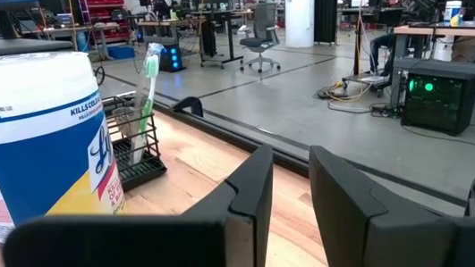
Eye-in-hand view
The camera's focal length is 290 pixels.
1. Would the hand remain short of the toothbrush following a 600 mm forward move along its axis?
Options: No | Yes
No
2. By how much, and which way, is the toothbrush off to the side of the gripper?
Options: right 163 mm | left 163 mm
left 163 mm
